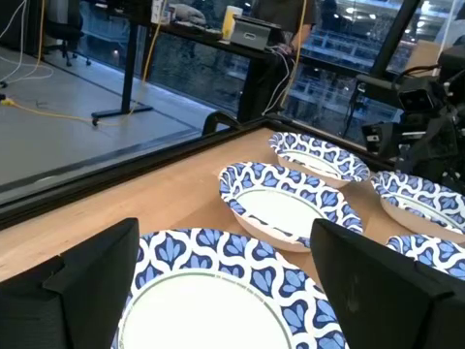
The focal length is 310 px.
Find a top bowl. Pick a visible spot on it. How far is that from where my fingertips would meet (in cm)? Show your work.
Where the fingertips would meet: at (227, 233), depth ≈ 11.0 cm
Top bowl: at (308, 154), depth ≈ 63.2 cm
Ahead = object depth - fingertip depth = 63.2 - 11.0 = 52.2 cm
Right of the fingertips ≈ 21.2 cm
Down from the fingertips ≈ -6.6 cm
Total distance = √(ahead² + right² + down²) = √(52.2² + 21.2² + (-6.6)²) = 56.7 cm
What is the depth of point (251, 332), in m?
0.247
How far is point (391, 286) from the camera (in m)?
0.069
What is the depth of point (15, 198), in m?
0.308
